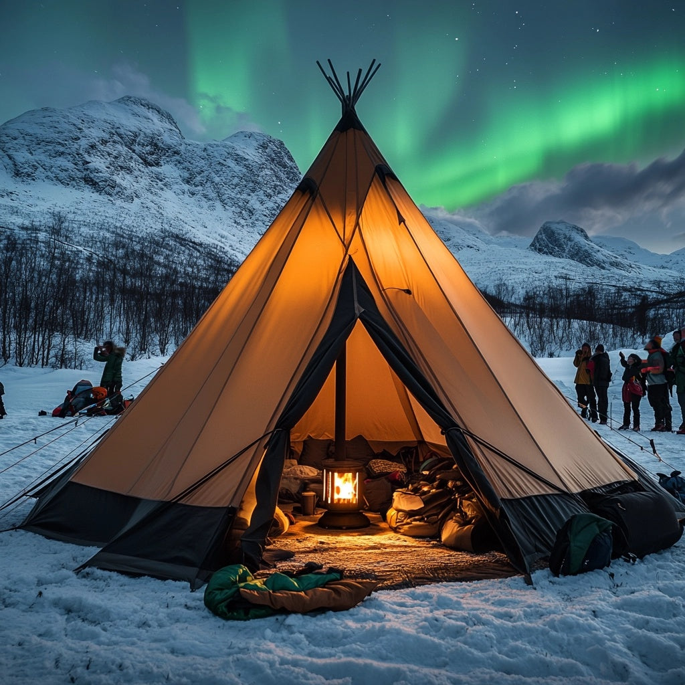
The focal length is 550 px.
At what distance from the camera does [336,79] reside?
5.91 m

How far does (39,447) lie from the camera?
8.86 m

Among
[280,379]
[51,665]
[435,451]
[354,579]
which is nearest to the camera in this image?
[51,665]

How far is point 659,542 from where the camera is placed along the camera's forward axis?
169 inches

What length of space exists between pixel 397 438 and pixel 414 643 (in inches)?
207

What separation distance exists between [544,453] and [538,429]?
0.26m

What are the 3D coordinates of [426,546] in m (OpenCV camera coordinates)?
(0.71, 1.74, 4.70)

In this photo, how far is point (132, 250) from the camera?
1789 inches

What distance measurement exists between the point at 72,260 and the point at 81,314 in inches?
381

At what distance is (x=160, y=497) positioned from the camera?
411cm

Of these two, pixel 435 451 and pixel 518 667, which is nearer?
pixel 518 667

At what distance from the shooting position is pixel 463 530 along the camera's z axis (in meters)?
4.53

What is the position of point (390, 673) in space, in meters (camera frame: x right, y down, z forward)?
(0.22, 1.52, 2.54)

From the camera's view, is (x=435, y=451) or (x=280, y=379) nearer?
(x=280, y=379)

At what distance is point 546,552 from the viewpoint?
404cm

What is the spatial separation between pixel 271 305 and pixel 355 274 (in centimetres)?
81

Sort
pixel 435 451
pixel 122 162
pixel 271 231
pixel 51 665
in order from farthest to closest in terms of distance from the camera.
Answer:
pixel 122 162
pixel 435 451
pixel 271 231
pixel 51 665

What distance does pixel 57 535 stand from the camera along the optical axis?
453 centimetres

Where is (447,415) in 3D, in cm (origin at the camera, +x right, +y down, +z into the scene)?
(81, 56, 422)

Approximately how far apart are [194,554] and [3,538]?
193 centimetres

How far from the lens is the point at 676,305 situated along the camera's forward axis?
130ft

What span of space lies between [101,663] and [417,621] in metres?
1.62

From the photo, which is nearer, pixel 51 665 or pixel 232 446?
pixel 51 665
